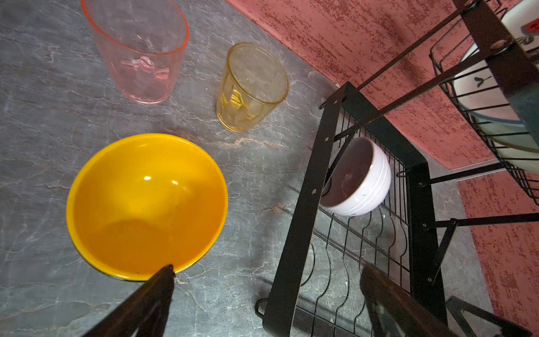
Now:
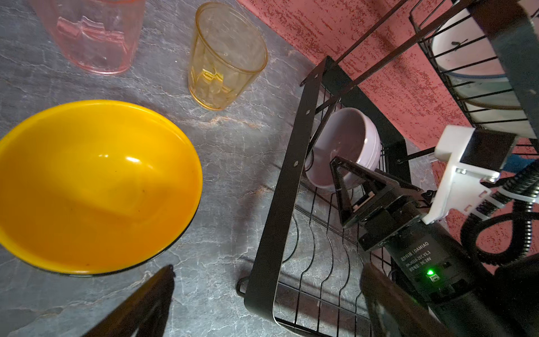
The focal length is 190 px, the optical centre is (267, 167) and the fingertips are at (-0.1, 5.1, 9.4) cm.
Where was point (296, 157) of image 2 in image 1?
[314, 184]
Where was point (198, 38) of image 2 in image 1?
[228, 75]
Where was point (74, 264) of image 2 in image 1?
[127, 271]
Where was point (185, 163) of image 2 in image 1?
[213, 185]
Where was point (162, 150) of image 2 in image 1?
[194, 173]
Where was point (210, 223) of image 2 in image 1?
[231, 237]
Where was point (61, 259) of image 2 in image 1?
[118, 266]
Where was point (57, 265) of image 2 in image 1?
[114, 270]
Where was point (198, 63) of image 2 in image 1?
[227, 95]
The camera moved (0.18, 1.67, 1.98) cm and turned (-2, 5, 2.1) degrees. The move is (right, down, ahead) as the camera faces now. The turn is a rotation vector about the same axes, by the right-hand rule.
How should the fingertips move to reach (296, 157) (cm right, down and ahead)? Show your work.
Match in image 1: (314, 184)
Lens distortion: small, but non-square pixels can throw off triangulation
Estimated depth: about 24.6 cm
Right of the camera = (x - centre x) * depth / focal length = (296 - 267) * 24.6 / 190 = 3.8 cm
Down from the camera = (y - centre y) * depth / focal length = (157 - 167) * 24.6 / 190 = -1.3 cm
Offset = (right, down, depth) - fingertips = (3.8, -1.3, 24.6) - (-0.1, 5.1, 9.4) = (3.9, -6.4, 15.2) cm
Between the fingers? no
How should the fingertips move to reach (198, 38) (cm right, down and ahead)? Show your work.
Match in image 1: (228, 75)
Lens distortion: small
Corrected for the turn = (228, 75) rotated by (2, -5, -2.1) degrees = (206, 66)
Shift in y = 66 - 38 = 28 px
Pixels from centre = 66 - 167 = -101 px
Depth = (focal length * move down - pixels from centre * move ahead) / shift = (190 * 1.67 - (-101) * 1.98) / 28 = (317.3 - (-199.98)) / 28 = 517.28 / 28 = 18.5 cm
Right of the camera: about -6.7 cm
Down from the camera: about -11.8 cm
Offset = (right, down, depth) - fingertips = (-6.7, -11.8, 18.5) - (-0.1, 5.1, 9.4) = (-6.6, -16.9, 9.1) cm
Between the fingers? no
